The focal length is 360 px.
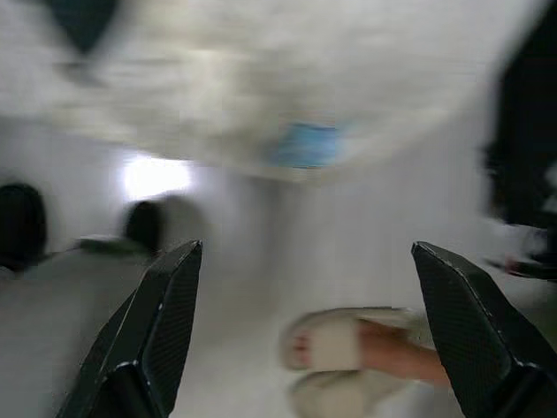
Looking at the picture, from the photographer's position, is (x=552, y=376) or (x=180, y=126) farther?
(x=180, y=126)

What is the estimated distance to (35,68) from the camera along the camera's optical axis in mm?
193

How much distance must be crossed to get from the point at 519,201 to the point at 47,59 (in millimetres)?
909

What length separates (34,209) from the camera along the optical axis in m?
0.571

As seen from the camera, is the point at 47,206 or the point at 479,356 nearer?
the point at 479,356

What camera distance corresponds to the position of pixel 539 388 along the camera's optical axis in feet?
0.217

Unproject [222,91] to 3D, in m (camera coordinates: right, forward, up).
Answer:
(-0.036, 0.227, 0.075)

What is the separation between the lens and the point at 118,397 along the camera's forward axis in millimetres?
68

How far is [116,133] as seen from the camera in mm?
249

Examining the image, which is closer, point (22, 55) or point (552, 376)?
point (552, 376)

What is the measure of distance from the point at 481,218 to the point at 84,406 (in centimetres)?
94.2

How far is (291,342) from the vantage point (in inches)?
27.35

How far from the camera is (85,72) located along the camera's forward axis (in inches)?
7.78

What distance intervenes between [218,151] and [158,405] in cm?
22.8

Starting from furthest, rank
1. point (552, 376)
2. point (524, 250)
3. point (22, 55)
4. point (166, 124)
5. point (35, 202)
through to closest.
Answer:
1. point (524, 250)
2. point (35, 202)
3. point (166, 124)
4. point (22, 55)
5. point (552, 376)

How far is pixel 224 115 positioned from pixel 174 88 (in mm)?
38

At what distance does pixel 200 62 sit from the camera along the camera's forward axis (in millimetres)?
209

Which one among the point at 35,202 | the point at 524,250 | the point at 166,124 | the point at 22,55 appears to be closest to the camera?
the point at 22,55

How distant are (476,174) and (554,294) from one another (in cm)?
34.5

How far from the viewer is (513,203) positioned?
0.805 metres

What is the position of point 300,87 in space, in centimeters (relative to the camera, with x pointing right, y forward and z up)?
(1.4, 23.6, 8.1)

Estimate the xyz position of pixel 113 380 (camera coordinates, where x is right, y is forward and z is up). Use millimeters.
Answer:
(-31, 66, -32)
